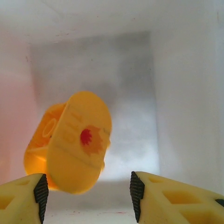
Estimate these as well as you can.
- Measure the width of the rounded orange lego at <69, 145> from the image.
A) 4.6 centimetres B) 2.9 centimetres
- A
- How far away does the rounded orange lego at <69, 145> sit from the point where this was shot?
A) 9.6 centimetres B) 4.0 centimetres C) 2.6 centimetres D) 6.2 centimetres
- A
